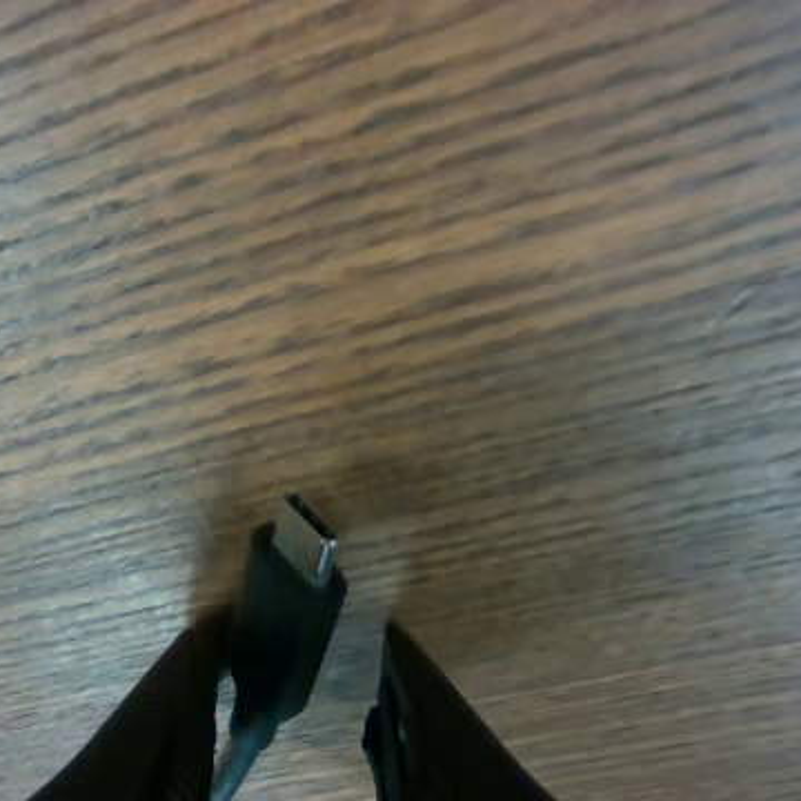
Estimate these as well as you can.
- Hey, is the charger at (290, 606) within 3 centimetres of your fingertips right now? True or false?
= True
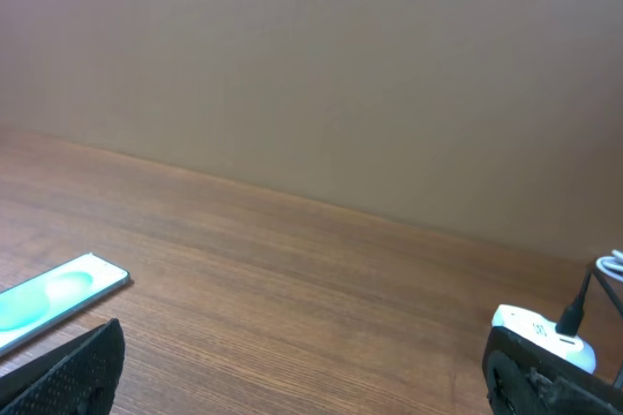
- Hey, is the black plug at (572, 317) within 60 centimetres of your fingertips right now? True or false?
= True
